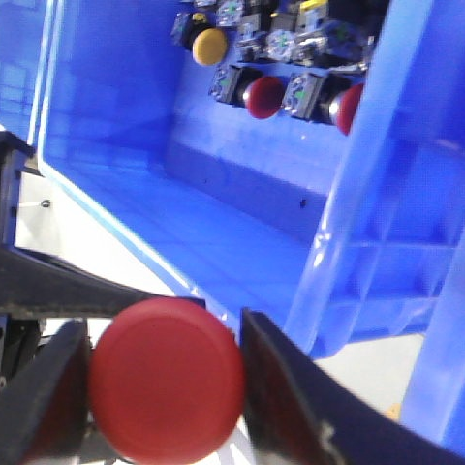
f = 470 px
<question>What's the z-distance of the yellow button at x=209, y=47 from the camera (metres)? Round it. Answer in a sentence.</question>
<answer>The yellow button at x=209, y=47 appears at a camera distance of 0.48 m.</answer>
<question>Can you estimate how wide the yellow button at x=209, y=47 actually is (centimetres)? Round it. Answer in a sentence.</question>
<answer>The physical width of the yellow button at x=209, y=47 comes out to 3 cm.</answer>
